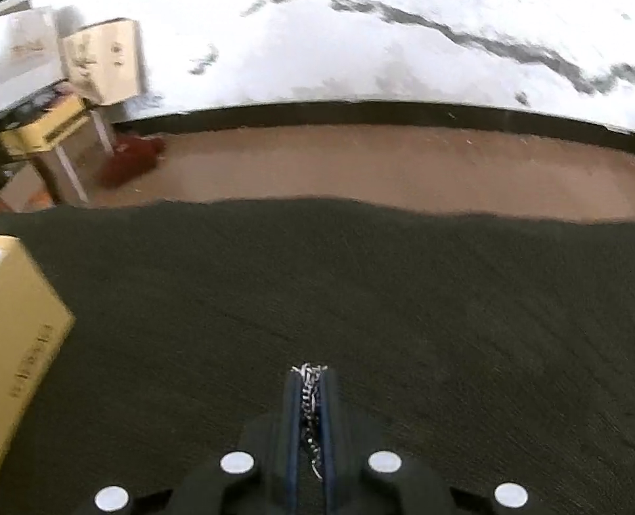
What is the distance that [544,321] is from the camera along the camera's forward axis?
0.291 metres

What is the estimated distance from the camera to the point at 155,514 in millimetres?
63

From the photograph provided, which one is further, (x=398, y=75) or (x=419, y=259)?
(x=398, y=75)

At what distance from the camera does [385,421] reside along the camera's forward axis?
249mm

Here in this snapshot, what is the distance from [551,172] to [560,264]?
1.104 m

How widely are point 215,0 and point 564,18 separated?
1.266m

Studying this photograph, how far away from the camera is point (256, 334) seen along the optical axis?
312 mm

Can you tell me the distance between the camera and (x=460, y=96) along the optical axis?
4.490 ft

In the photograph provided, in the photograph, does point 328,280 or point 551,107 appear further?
point 551,107

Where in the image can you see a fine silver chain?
(311, 421)

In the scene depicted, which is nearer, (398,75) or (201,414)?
(201,414)

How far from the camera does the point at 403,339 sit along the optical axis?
295mm

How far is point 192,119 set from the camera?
1.605 metres

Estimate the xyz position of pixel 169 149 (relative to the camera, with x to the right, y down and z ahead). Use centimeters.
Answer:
(-61.7, -46.4, 157.6)

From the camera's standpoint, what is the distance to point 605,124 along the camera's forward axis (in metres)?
1.266

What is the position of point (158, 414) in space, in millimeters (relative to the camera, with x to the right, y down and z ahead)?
(-118, 115, 265)

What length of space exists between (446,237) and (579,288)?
0.139 m

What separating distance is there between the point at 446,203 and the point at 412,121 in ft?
1.625
